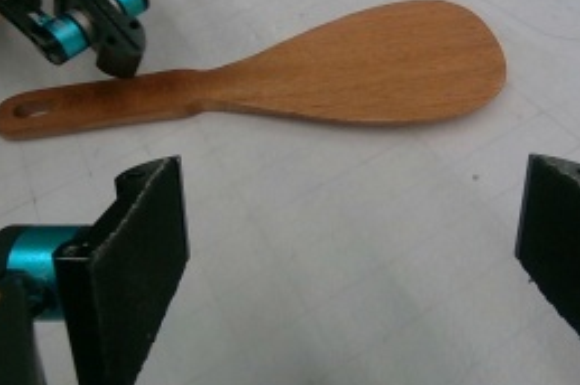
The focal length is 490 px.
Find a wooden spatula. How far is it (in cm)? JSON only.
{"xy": [395, 66], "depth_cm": 20.7}
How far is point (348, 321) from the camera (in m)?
0.151
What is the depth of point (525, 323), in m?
0.144
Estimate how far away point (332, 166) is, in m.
0.186
